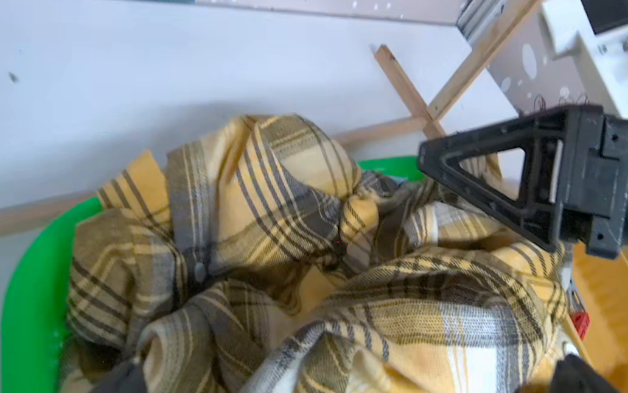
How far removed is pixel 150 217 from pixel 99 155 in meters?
0.154

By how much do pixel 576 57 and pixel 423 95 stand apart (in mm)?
402

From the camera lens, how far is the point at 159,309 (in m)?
0.260

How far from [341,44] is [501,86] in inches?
15.92

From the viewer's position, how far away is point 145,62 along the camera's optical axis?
1.495 feet

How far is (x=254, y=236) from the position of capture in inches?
11.07

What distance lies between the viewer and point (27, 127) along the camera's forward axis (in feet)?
1.231

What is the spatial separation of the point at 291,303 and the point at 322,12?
532mm

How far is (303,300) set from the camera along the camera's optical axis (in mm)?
283

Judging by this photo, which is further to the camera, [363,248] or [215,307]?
[363,248]

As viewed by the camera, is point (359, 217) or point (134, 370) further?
point (359, 217)

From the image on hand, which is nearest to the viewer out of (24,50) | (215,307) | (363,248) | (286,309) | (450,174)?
(450,174)

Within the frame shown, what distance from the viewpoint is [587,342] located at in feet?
1.643

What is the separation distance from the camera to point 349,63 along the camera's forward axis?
23.50 inches

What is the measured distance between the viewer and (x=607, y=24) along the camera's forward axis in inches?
8.22

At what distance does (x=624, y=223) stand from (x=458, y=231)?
89 millimetres

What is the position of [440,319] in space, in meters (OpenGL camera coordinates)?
(0.059, -0.052, -0.193)

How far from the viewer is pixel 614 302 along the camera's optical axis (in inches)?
20.24

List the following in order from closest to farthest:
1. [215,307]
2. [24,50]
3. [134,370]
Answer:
[134,370] < [215,307] < [24,50]

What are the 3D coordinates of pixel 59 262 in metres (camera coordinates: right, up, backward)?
(-0.139, -0.032, -0.242)

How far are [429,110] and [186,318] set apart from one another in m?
0.435

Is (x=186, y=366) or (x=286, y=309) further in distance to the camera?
(x=286, y=309)

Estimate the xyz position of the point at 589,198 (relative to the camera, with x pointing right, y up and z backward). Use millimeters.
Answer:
(129, -1, -185)
